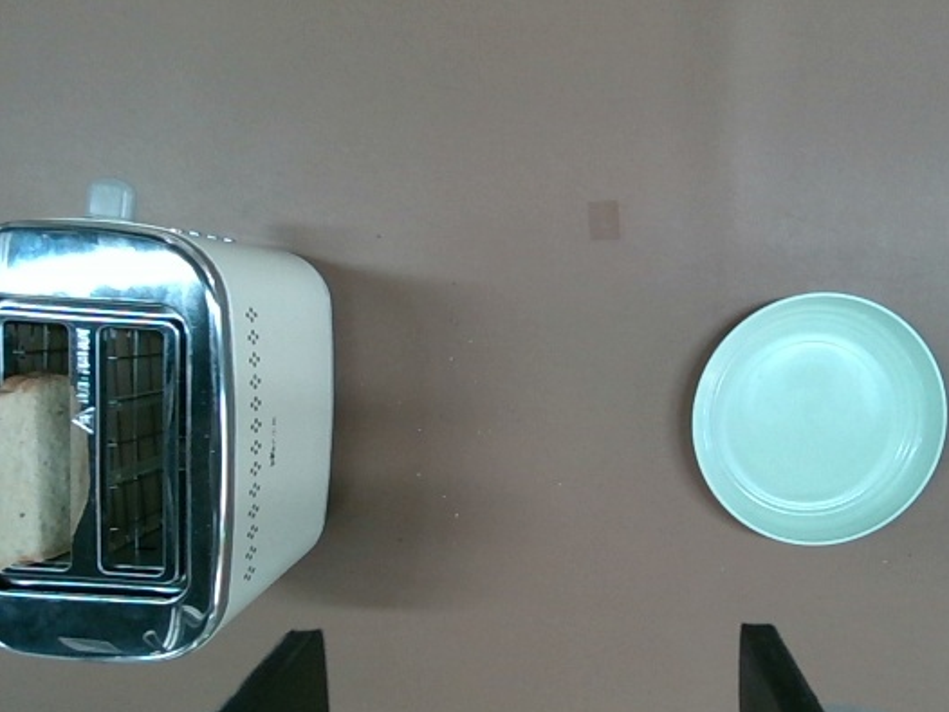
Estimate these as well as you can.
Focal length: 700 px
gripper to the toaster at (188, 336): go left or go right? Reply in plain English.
Should be left.
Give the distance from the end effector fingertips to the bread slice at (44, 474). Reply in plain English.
roughly 356 mm
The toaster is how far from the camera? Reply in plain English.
The camera is 373 mm from the toaster.
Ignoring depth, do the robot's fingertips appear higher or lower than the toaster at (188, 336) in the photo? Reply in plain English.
The robot's fingertips are lower in the photo.
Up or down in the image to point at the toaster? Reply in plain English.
In the picture, up.
